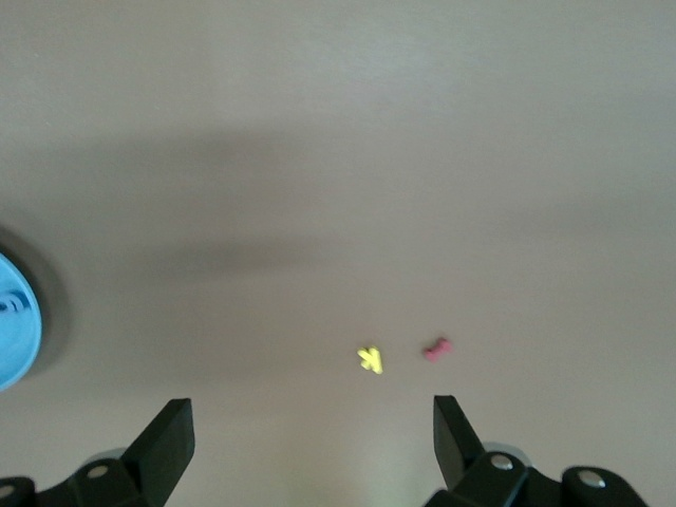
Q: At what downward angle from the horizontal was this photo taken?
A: 69°
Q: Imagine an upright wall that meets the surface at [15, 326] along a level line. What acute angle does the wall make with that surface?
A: 77°
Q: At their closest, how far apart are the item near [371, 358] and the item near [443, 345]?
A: 0.05 metres
